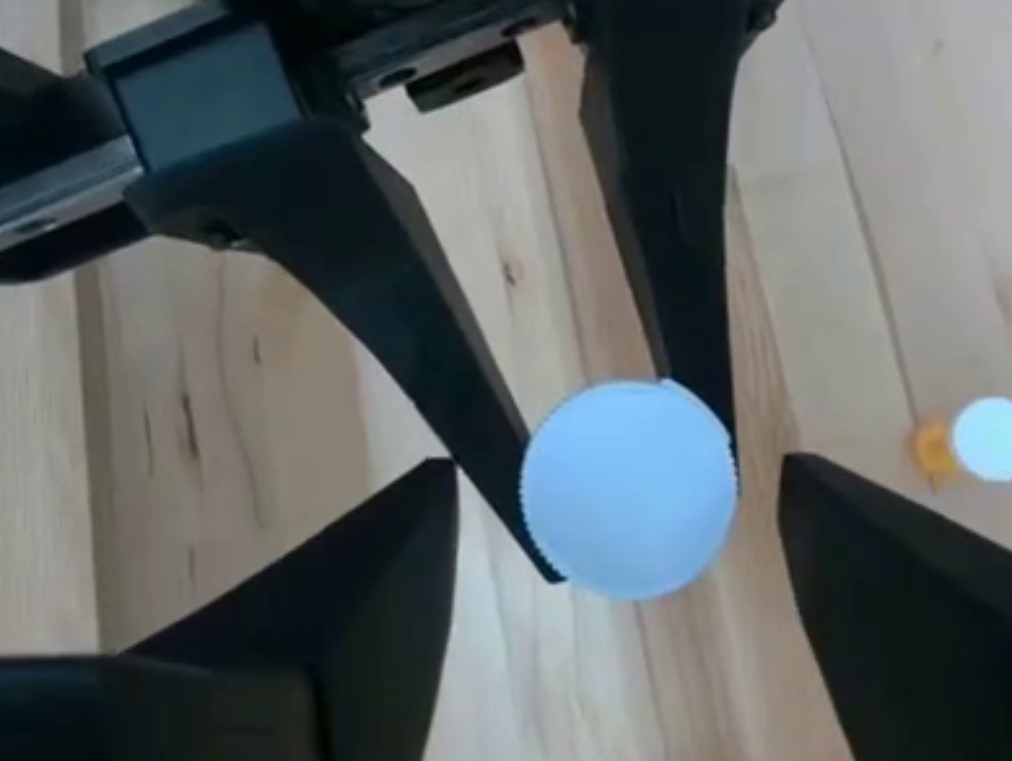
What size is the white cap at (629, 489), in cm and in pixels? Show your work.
Physical size ~ 2.6 cm
Endpoints: (629, 383), (629, 598)
Apparent size = 598 - 383 = 215 px
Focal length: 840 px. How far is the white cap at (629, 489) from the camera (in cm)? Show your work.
Distance = focal length * physical size / apparent size = 840 * 2.6 / 215 = 10.2 cm
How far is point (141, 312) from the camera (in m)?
0.386
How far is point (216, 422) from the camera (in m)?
0.372
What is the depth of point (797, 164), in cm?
35.1
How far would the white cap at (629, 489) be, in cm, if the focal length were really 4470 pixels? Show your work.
Distance = focal length * physical size / apparent size = 4470 * 2.6 / 215 = 54.1 cm
